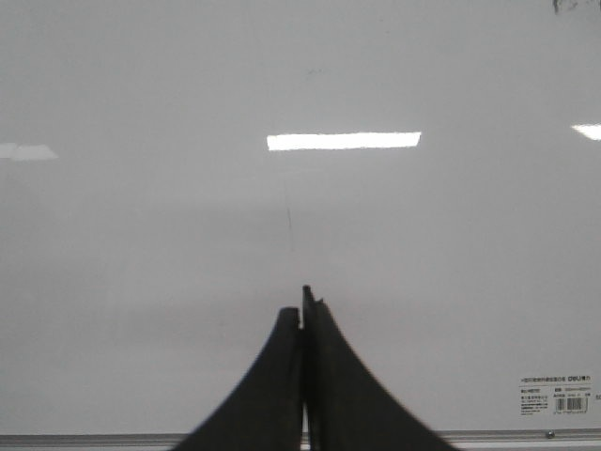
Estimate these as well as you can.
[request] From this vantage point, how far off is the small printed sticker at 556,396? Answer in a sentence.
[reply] Its depth is about 0.325 m.
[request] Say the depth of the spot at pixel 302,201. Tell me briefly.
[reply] 0.313 m, roughly.
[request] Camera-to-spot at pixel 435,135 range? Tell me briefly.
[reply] Approximately 0.309 m.
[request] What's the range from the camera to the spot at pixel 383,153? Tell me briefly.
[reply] Approximately 0.310 m.
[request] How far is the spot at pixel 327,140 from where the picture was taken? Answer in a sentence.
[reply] It's roughly 0.310 m from the lens.
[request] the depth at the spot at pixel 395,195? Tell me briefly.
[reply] About 0.313 m.
